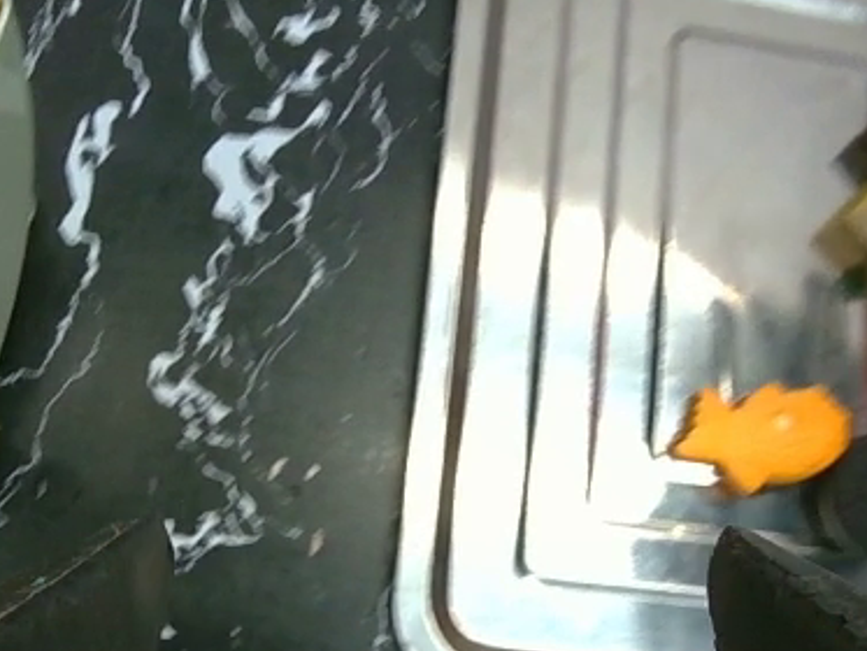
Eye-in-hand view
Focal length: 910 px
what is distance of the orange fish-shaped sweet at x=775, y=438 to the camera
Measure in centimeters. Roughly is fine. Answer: It's about 32 cm away.
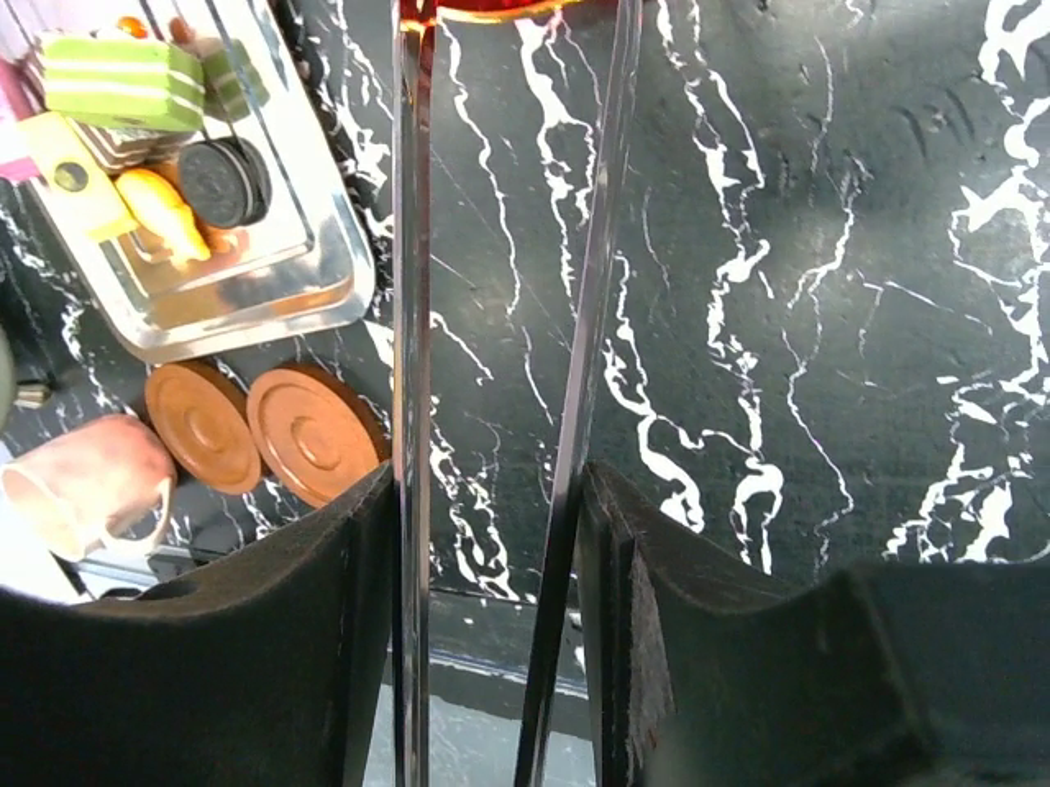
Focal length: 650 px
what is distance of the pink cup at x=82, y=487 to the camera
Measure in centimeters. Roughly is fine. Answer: It's about 46 cm away.
